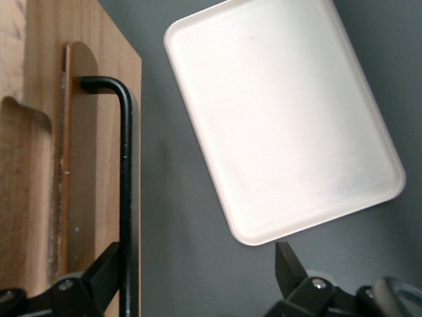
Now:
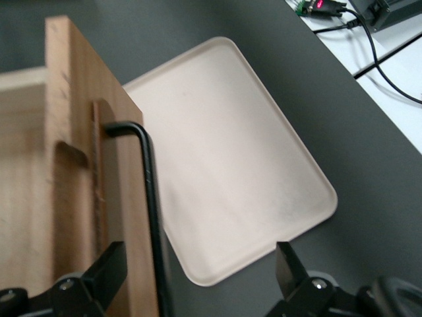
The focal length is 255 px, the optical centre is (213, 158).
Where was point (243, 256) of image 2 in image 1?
[292, 223]
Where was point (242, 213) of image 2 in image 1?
[298, 180]
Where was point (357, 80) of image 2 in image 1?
out of view
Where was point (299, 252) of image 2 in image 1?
[350, 228]
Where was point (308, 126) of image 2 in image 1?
[388, 97]
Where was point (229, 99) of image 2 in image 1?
[303, 52]
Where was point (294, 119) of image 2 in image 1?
[373, 87]
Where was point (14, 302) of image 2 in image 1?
on the gripper
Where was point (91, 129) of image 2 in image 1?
moved
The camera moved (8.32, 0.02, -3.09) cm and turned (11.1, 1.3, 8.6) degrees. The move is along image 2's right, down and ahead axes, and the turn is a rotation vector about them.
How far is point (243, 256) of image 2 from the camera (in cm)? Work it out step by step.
Match in image 1: (292, 223)
Lens distortion: small
With the camera's turn undone = (292, 223) rotated by (-11.1, -1.3, -8.6) degrees = (304, 265)
Shift in x = 304 - 243 = 61 px
Pixels from centre = 304 - 213 = 91 px
Depth = (focal length · move right - pixels from centre · move ahead) / shift = (255 · 8.32 - 91 · (-3.09)) / 61 = (2121.6 - (-281.19)) / 61 = 2402.79 / 61 = 39.4 cm
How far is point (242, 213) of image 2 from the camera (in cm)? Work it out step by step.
Match in image 1: (298, 180)
Lens distortion: small
With the camera's turn undone = (298, 180) rotated by (-11.1, -1.3, -8.6) degrees = (300, 218)
Shift in x = 300 - 242 = 58 px
Pixels from centre = 300 - 213 = 87 px
Depth = (focal length · move right - pixels from centre · move ahead) / shift = (255 · 8.32 - 87 · (-3.09)) / 58 = (2121.6 - (-268.83)) / 58 = 2390.43 / 58 = 41.2 cm
